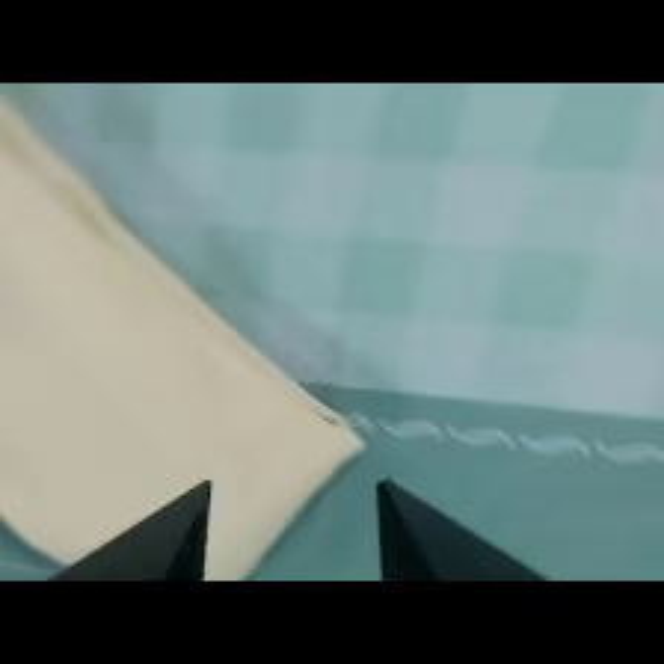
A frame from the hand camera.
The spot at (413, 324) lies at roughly 35 cm from the camera.
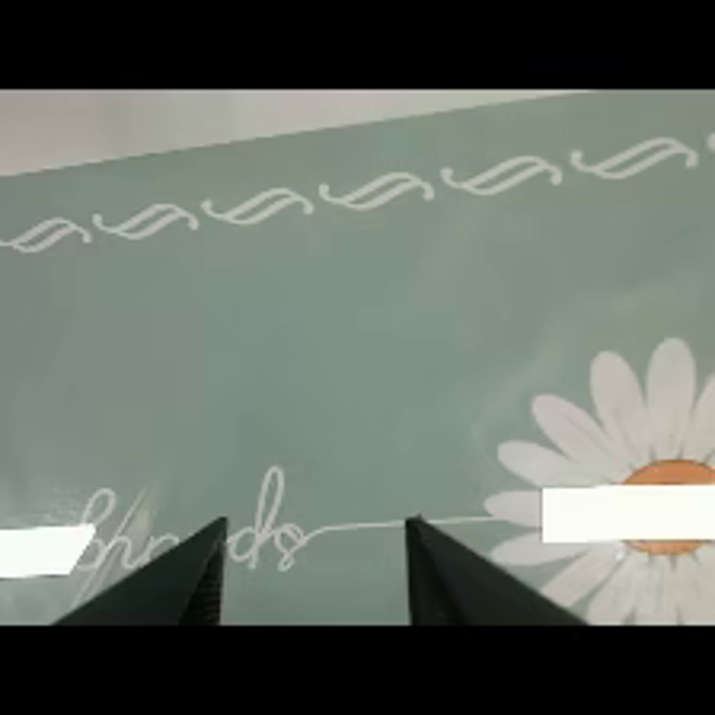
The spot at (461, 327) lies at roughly 23 cm from the camera.
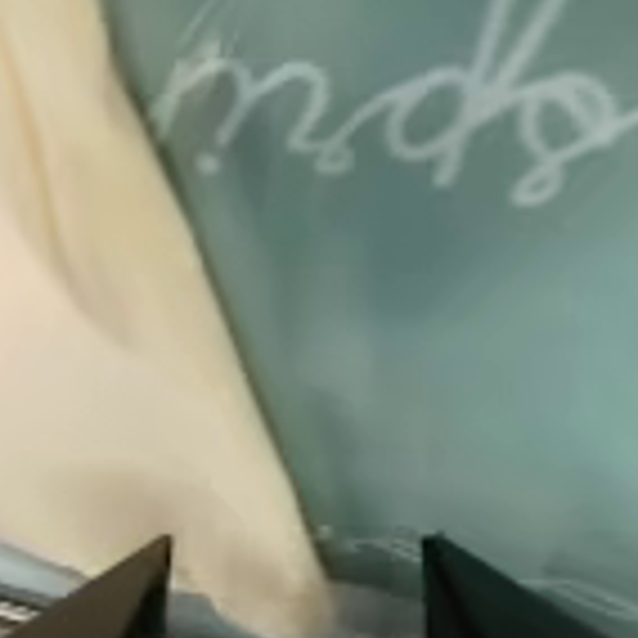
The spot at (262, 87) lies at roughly 15 cm from the camera.
